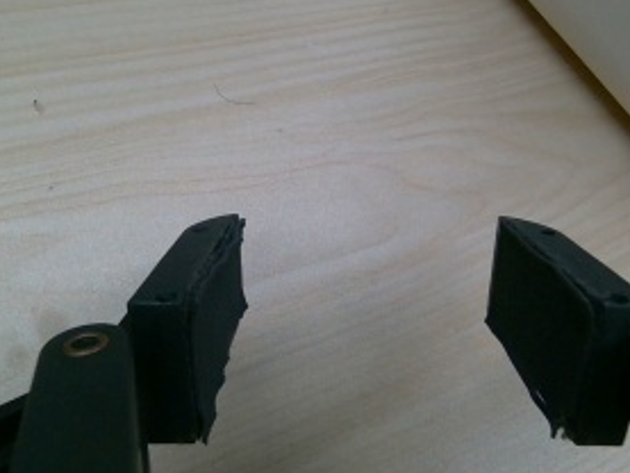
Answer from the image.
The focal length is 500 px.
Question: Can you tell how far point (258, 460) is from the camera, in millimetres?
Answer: About 107mm

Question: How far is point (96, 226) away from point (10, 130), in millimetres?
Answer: About 40mm

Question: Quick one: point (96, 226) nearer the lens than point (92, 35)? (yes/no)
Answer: Yes

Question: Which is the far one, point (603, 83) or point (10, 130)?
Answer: Point (603, 83)

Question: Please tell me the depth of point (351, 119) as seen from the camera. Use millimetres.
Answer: About 155mm

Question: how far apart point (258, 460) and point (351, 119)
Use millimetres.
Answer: About 100mm

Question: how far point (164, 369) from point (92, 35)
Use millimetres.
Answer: About 131mm

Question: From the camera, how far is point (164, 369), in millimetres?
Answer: About 71mm

